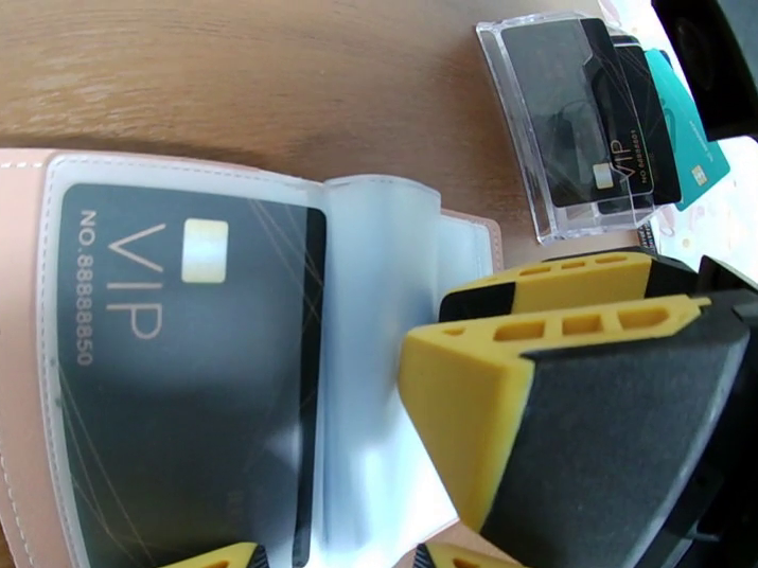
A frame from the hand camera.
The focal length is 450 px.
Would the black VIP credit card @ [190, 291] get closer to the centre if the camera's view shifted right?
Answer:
no
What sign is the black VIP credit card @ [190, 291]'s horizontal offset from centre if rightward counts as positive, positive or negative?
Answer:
negative
